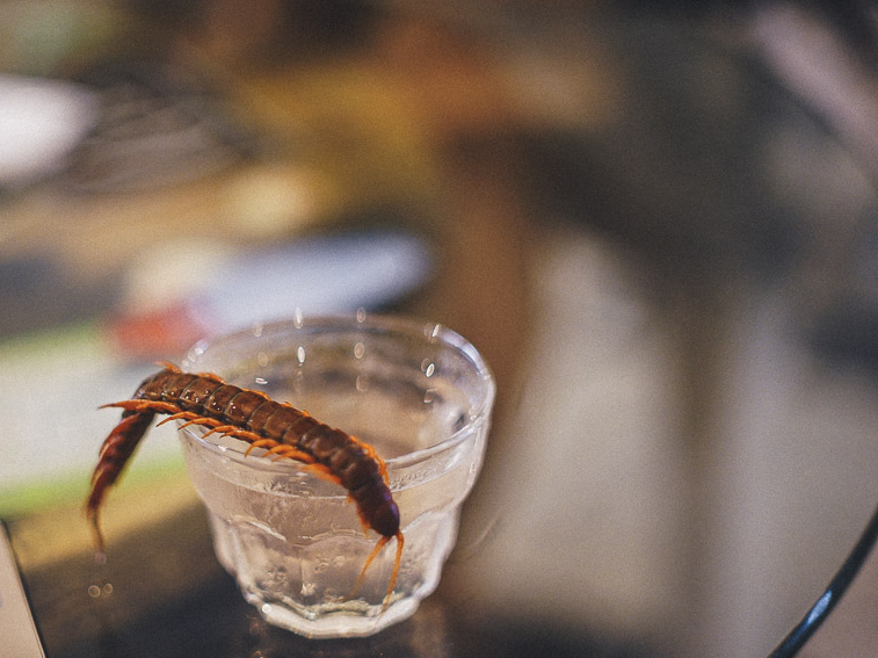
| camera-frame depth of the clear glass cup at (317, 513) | 331 millimetres |
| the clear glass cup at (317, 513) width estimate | 73 millimetres |
